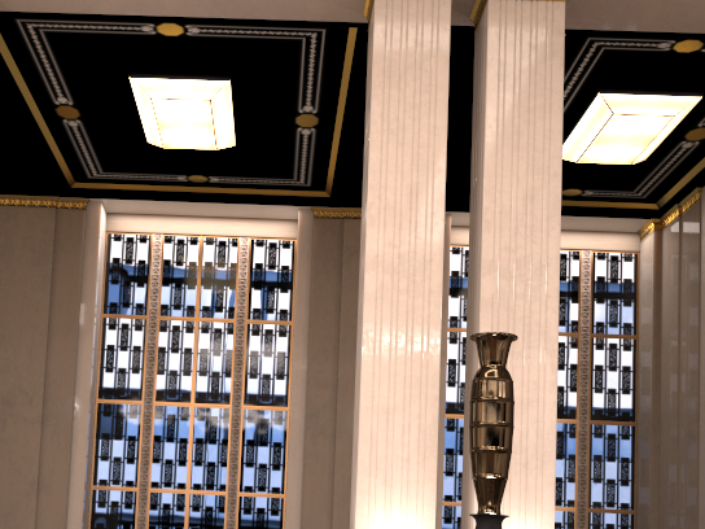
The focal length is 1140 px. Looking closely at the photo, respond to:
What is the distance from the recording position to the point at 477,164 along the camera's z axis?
36.4 feet

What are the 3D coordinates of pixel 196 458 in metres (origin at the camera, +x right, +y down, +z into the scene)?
(-2.36, 2.92, 17.09)

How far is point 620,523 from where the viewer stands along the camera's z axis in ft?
56.7

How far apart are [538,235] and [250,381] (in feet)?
25.7

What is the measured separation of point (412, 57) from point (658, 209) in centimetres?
788

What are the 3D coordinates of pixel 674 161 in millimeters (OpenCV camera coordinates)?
(4201, -1290, 15968)

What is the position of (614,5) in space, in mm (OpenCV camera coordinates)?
(2436, -2374, 11622)

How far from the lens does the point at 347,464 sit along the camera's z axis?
16575 mm

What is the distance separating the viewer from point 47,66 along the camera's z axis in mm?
13336

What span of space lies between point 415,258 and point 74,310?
26.3 feet

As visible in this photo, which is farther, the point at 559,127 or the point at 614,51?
the point at 614,51

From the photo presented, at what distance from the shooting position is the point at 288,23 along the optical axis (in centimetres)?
1198

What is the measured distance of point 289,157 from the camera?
16.0 m

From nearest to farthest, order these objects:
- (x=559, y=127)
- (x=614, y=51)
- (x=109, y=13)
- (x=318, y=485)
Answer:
(x=559, y=127)
(x=109, y=13)
(x=614, y=51)
(x=318, y=485)

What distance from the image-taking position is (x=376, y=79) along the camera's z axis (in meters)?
10.9

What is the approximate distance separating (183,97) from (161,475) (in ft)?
20.1

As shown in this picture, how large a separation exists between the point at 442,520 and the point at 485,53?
327 inches

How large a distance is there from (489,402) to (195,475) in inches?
363

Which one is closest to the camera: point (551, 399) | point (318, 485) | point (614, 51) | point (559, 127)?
point (551, 399)

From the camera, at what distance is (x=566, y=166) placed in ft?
53.2

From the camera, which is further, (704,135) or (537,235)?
(704,135)

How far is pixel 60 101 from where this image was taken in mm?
14279

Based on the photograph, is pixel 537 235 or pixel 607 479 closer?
pixel 537 235
